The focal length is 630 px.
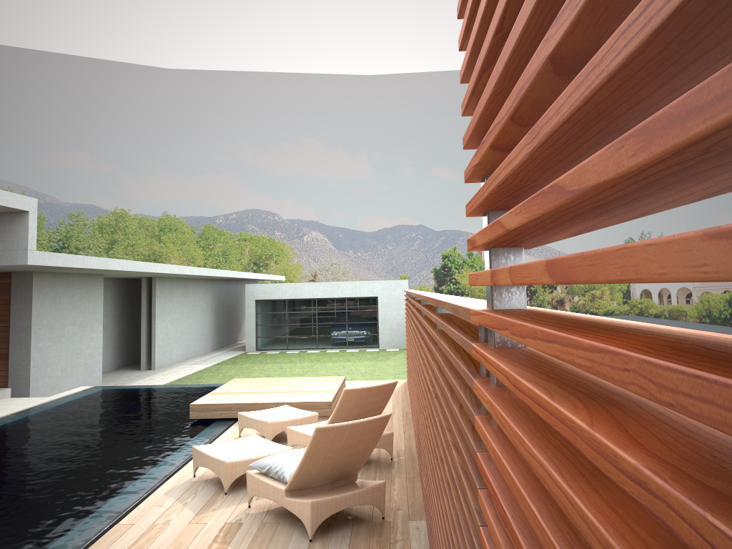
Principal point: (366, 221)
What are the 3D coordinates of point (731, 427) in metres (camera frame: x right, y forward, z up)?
(0.20, 0.35, -0.11)

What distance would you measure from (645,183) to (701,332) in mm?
226

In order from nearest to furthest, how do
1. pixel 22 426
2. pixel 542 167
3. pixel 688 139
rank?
pixel 688 139, pixel 542 167, pixel 22 426

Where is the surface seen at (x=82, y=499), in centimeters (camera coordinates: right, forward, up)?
(-253, 564, -248)

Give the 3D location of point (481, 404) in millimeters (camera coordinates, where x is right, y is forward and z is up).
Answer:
(305, 1668, -483)

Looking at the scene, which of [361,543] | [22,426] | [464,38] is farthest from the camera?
[22,426]

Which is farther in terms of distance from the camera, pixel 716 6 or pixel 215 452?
pixel 215 452

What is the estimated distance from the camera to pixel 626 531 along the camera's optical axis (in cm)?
58

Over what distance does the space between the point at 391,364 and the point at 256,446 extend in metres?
14.4

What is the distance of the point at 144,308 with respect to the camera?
2046cm

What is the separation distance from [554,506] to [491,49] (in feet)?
2.50

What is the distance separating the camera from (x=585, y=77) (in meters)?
0.59

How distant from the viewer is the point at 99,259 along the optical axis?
13.4 m

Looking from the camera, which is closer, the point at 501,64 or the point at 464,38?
the point at 501,64

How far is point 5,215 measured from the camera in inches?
429

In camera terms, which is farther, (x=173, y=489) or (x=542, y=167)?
(x=173, y=489)

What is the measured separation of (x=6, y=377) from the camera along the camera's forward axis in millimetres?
13611

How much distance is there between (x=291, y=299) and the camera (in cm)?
2637

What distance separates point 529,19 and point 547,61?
0.12 metres

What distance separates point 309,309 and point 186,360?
217 inches

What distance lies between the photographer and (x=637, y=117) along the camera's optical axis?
0.66 m

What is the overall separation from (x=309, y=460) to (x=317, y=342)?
71.5 ft

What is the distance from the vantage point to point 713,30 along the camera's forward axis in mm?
434
